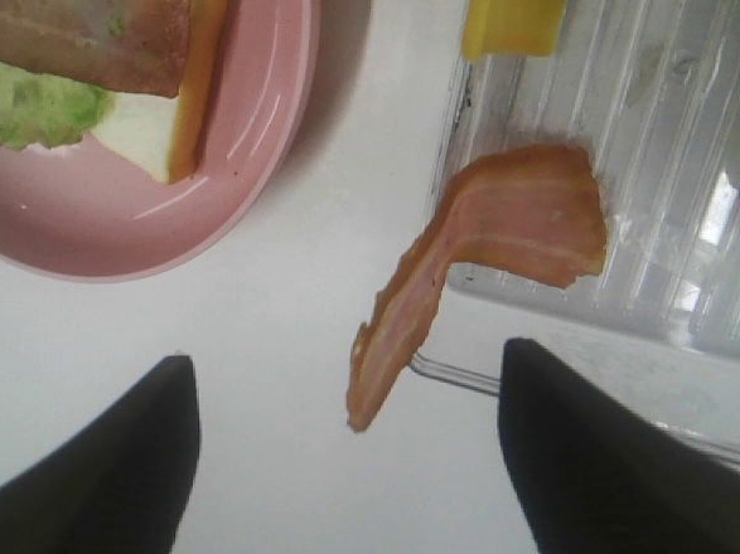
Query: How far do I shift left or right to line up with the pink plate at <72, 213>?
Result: 10.8 cm left to line up with the pink plate at <72, 213>.
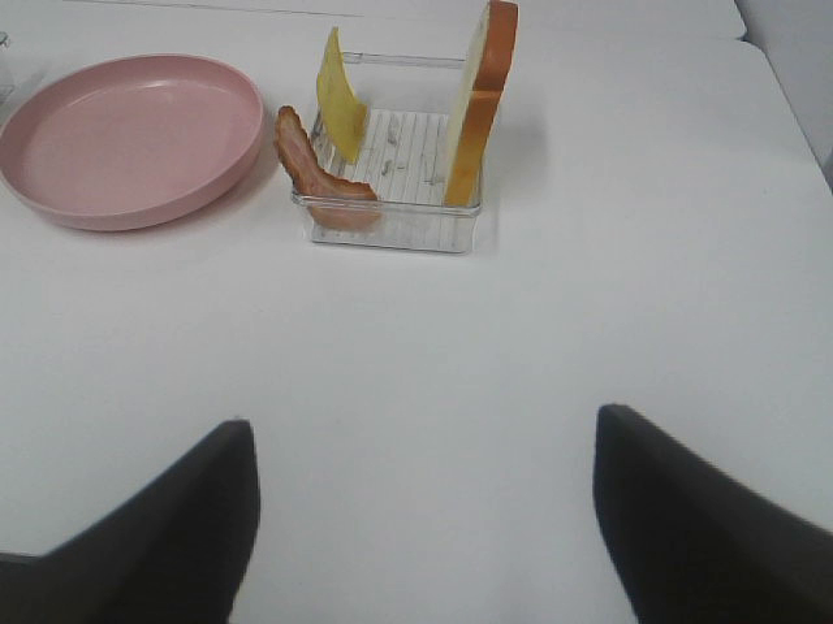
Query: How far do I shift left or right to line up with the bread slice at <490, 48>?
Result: 5.3 cm right to line up with the bread slice at <490, 48>.
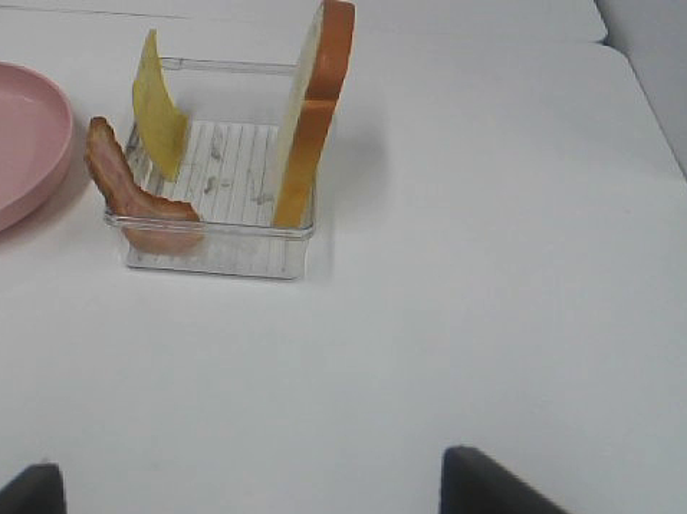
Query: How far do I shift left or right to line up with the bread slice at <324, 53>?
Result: 5.3 cm right to line up with the bread slice at <324, 53>.
